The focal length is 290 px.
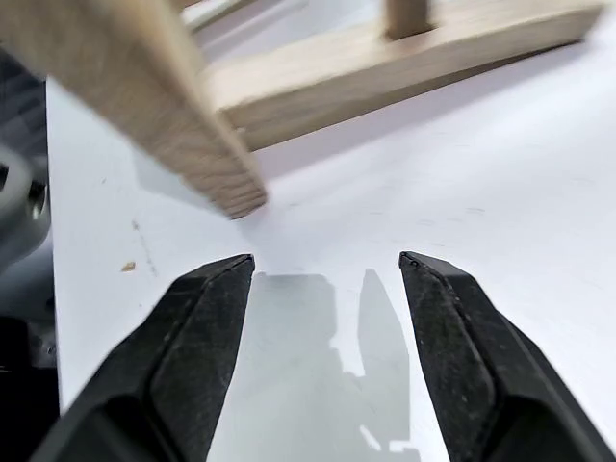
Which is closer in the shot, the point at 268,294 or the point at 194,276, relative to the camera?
the point at 194,276

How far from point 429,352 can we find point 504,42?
0.538ft

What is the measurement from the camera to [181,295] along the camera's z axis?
67 mm

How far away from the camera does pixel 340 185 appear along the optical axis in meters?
0.151

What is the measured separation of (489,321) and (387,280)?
0.068 metres

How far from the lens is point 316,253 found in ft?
0.458

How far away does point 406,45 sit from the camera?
0.461ft

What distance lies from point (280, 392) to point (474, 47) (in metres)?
0.186

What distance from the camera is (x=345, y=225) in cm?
14.2

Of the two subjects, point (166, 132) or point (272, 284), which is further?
point (272, 284)

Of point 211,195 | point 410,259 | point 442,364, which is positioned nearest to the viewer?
point 442,364

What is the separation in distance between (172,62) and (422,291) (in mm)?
93

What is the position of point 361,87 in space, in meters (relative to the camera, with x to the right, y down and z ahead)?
(0.023, -0.079, 0.146)

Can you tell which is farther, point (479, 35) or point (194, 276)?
point (479, 35)

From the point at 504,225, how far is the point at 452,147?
4.7cm

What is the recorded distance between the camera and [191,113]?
0.092 meters

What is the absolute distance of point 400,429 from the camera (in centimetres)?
10.5

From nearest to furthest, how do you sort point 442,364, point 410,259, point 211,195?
point 442,364, point 410,259, point 211,195

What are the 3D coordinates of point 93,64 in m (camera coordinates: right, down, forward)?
(-0.054, -0.044, 0.071)

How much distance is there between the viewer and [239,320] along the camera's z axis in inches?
3.56

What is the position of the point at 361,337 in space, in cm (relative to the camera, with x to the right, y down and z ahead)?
(1.9, 3.8, 12.1)

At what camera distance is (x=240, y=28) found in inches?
9.15

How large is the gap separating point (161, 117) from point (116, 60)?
1.9cm
